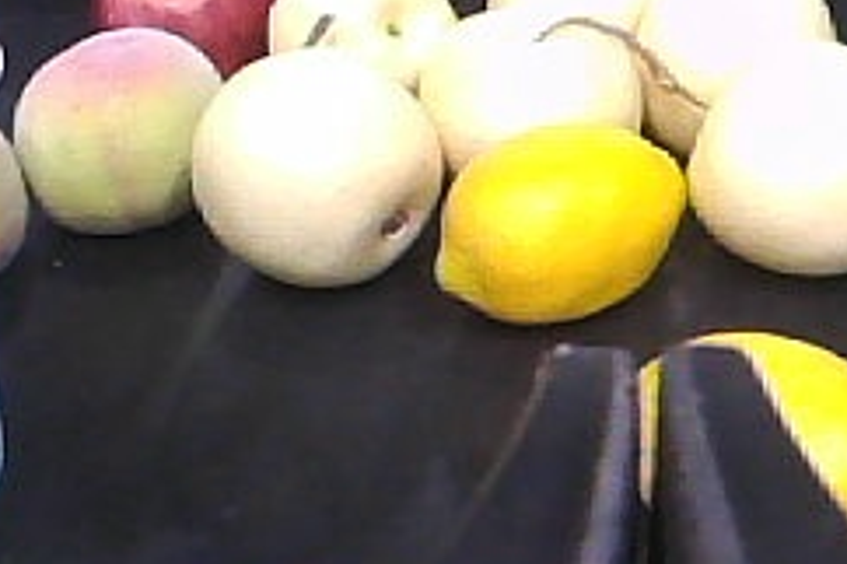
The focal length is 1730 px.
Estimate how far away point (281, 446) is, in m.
0.544
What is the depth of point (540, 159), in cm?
57.8
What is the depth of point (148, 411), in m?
0.563
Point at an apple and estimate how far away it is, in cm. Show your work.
Pixel: (316, 152)
Edge pixels: (230, 81), (400, 252)
Size in the image = √((400 - 230)² + (252 - 81)²) = 241 px
Real size ≈ 8.5 cm
Distance from the camera = focal length × real size / size in the image = 1730 × 8.5 / 241 = 61.0 cm
